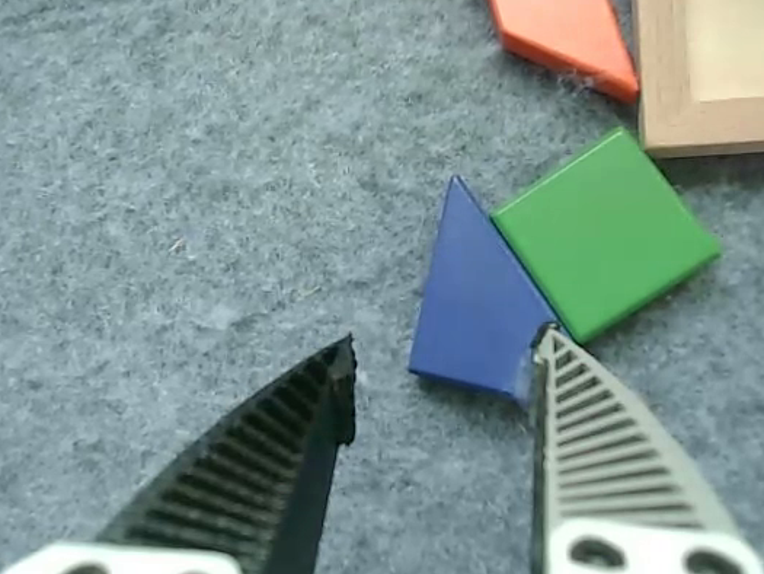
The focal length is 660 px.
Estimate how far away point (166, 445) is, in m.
0.168
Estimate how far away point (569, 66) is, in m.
0.150
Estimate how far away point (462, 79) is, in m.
0.164
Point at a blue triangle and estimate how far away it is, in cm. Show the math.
Position in the image: (483, 311)
Edges: (429, 274), (546, 302)
Apparent size = √((546 - 429)² + (302 - 274)²) = 120 px
Actual size ≈ 2.6 cm
Distance = focal length × actual size / apparent size = 660 × 2.6 / 120 = 14.3 cm
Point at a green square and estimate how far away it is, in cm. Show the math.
Position in the image: (603, 235)
Edges: (535, 283), (672, 188)
Apparent size = √((672 - 535)² + (283 - 188)²) = 167 px
Actual size ≈ 3.5 cm
Distance = focal length × actual size / apparent size = 660 × 3.5 / 167 = 13.8 cm
